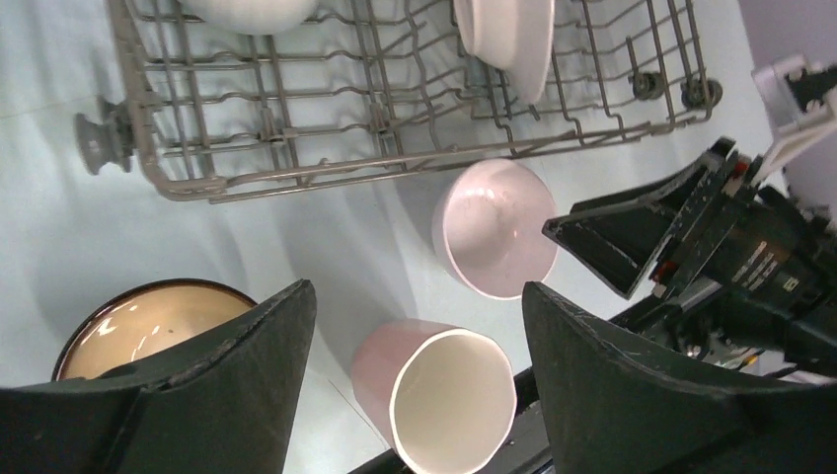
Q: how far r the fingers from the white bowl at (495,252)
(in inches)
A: 9.6 inches
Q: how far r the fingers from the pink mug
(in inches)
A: 7.3 inches
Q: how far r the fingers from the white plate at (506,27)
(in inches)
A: 7.8 inches
